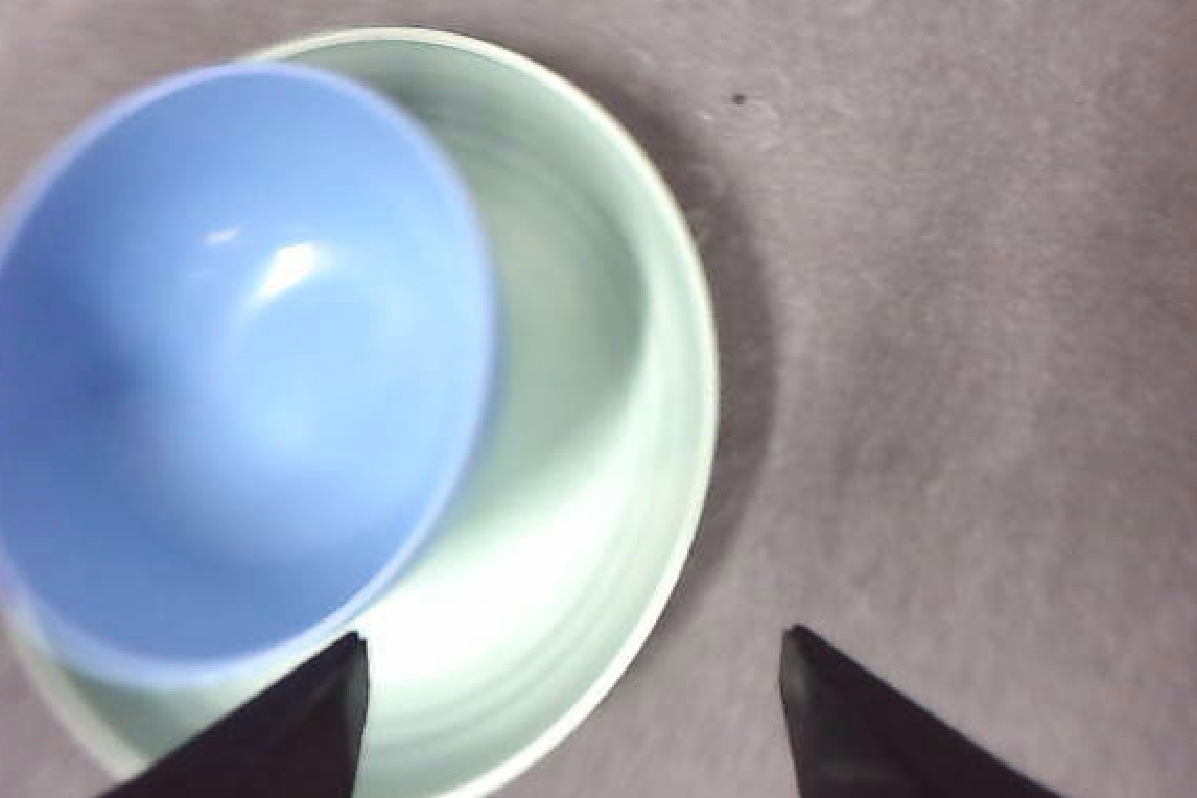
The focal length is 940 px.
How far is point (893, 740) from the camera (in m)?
0.090
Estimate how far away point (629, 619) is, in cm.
21.1
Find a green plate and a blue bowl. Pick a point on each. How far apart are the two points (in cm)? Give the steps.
Green plate: at (523, 613), depth ≈ 23.4 cm
Blue bowl: at (226, 347), depth ≈ 27.1 cm
Difference in the image plane ≈ 11.1 cm
Depth difference = 27.1 - 23.4 = 3.7 cm
Distance = sqrt(difference in the image plane^2 + depth difference^2) = sqrt(11.1^2 + 3.7^2) = 11.7 cm
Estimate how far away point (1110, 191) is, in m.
0.220
